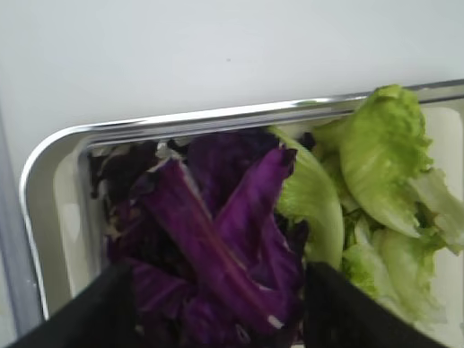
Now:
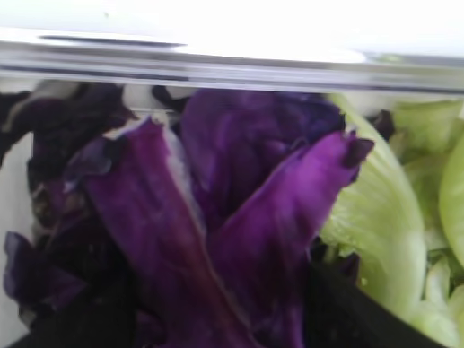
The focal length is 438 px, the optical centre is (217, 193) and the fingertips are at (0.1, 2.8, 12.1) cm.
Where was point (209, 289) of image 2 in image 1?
[218, 249]
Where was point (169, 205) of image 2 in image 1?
[188, 202]
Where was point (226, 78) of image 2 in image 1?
[209, 127]
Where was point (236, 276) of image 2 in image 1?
[233, 240]
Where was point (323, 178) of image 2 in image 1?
[272, 174]
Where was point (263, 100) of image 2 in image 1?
[231, 137]
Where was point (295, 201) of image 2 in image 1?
[259, 190]
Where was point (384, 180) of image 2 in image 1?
[310, 171]
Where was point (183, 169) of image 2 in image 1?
[193, 182]
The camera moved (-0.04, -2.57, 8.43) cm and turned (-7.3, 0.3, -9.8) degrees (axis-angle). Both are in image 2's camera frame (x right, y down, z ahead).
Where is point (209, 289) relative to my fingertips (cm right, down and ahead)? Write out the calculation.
In image 1: (218, 249)
Lens distortion: small
With the camera's turn undone = (218, 249) rotated by (7.3, -0.3, 9.8) degrees = (211, 192)
Parallax in y = 192 - 289 = -97 px
Pixels from centre = 192 - 193 = -1 px
Depth = (focal length * move down - pixels from centre * move ahead) / parallax = (438 * (-2.57) - (-1) * 8.43) / (-97) = (-1125.66 - (-8.43)) / (-97) = -1117.23 / (-97) = 11.5 cm
Right of the camera = (x - centre x) * depth / focal length = (209 - 217) * 11.5 / 438 = -0.2 cm
Down from the camera = (y - centre y) * depth / focal length = (289 - 193) * 11.5 / 438 = 2.5 cm
Offset = (right, down, depth) - fingertips = (-0.2, 2.5, 11.5) - (0.1, 2.8, 12.1) = (-0.3, -0.3, -0.6) cm
Between the fingers? yes
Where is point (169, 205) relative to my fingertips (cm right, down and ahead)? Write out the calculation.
In image 1: (188, 202)
Lens distortion: small
With the camera's turn undone = (188, 202) rotated by (7.3, -0.3, 9.8) degrees = (189, 141)
Parallax in y = 141 - 205 = -64 px
Pixels from centre = 141 - 193 = -52 px
Depth = (focal length * move down - pixels from centre * move ahead) / parallax = (438 * (-2.57) - (-52) * 8.43) / (-64) = (-1125.66 - (-438.36)) / (-64) = -687.3 / (-64) = 10.7 cm
Right of the camera = (x - centre x) * depth / focal length = (169 - 217) * 10.7 / 438 = -1.2 cm
Down from the camera = (y - centre y) * depth / focal length = (205 - 193) * 10.7 / 438 = 0.3 cm
Offset = (right, down, depth) - fingertips = (-1.2, 0.3, 10.7) - (0.1, 2.8, 12.1) = (-1.3, -2.5, -1.4) cm
Between the fingers? no
